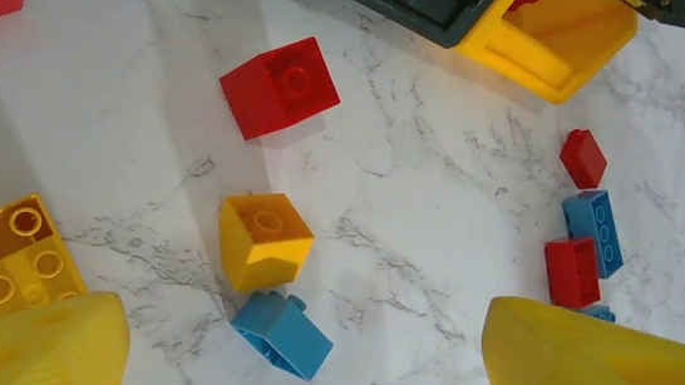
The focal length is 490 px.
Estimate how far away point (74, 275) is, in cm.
17.2
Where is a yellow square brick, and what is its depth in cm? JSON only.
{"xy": [266, 240], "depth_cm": 20.5}
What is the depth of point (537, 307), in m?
0.084
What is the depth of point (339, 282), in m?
0.261
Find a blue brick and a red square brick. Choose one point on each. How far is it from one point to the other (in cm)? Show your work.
Blue brick: pixel (284, 334), depth ≈ 20.3 cm
Red square brick: pixel (280, 88), depth ≈ 20.5 cm
Difference across the image ≈ 10.2 cm
Depth difference = 20.5 - 20.3 = 0.2 cm
Straight-line distance = √(difference across the image² + depth difference²) = √(10.2² + 0.2²) = 10.2 cm
